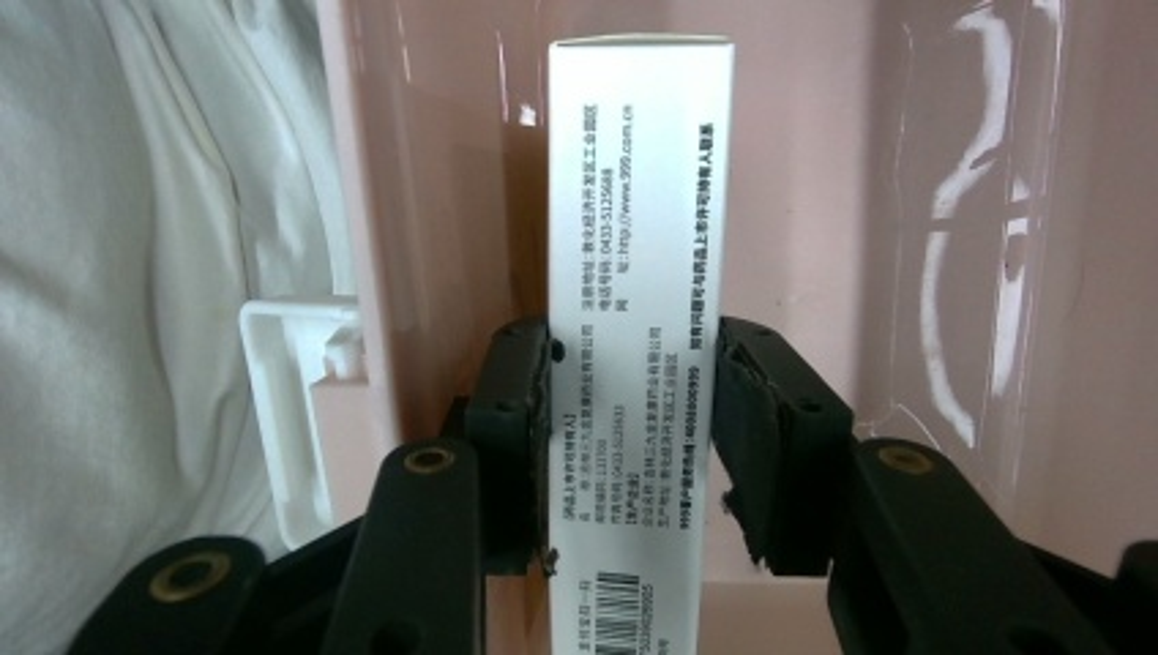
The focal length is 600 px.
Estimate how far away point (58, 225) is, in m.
0.166
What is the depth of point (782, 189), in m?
0.180
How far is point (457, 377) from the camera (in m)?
0.083
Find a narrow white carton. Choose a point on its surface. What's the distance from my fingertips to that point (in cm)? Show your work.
Where the fingertips would meet: pixel (625, 361), depth ≈ 11.2 cm
Narrow white carton: pixel (640, 85), depth ≈ 8.4 cm
Ahead = object depth − fingertip depth = 8.4 − 11.2 = -2.8 cm
Right of the fingertips ≈ 0.0 cm
Down from the fingertips ≈ -4.1 cm
Total distance = √(ahead² + right² + down²) = √((-2.8)² + 0.0² + (-4.1)²) = 5.0 cm
